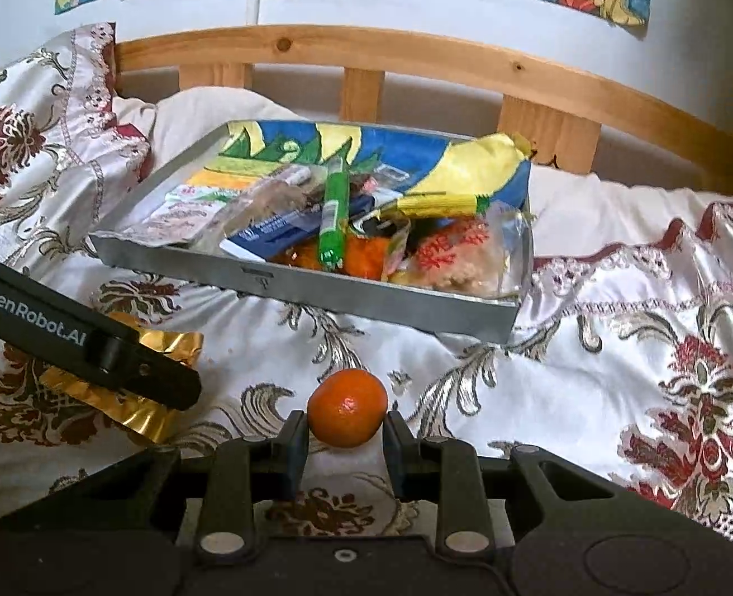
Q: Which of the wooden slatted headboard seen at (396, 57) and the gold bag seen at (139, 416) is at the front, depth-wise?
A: The gold bag.
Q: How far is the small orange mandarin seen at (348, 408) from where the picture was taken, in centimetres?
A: About 13.6 cm.
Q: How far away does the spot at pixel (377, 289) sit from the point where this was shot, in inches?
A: About 9.6 in.
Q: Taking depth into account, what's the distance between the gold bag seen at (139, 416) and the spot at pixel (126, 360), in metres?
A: About 0.065 m.
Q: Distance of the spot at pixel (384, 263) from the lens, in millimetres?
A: About 261 mm.
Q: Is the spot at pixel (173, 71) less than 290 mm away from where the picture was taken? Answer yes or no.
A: No.
